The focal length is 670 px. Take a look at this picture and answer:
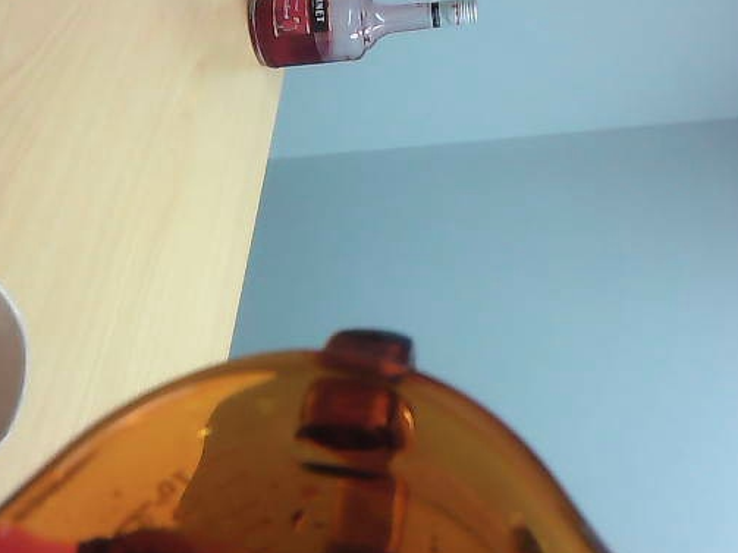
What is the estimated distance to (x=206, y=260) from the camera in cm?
68.5

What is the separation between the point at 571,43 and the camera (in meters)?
1.963

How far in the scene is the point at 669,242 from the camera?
1.892 m

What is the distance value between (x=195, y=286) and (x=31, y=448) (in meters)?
0.263

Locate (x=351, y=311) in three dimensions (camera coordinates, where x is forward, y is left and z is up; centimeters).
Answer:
(200.3, 5.3, -10.6)

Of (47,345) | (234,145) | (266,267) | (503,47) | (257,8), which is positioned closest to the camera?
(47,345)

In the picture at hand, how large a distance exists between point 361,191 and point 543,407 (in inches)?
38.62

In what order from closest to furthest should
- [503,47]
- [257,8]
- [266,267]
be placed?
[257,8] < [503,47] < [266,267]

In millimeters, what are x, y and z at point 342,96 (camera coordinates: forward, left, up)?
(2207, 86, 593)

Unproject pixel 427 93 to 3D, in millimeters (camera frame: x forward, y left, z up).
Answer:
(2163, -190, 593)

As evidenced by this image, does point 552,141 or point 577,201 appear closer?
point 577,201

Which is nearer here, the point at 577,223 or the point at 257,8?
the point at 257,8

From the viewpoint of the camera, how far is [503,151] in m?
2.252

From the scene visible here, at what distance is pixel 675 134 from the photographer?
6.961 ft

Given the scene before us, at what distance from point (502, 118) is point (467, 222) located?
1.277ft

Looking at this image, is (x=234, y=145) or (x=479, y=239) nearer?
(x=234, y=145)

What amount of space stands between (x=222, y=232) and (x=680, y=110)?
185.1cm

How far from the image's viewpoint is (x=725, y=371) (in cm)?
164.2

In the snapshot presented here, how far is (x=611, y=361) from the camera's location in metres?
1.730

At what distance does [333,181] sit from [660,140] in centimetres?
108.7

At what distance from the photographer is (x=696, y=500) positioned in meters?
1.488

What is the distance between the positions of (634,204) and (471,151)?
57.2 centimetres

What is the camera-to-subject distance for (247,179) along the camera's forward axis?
2.660 feet
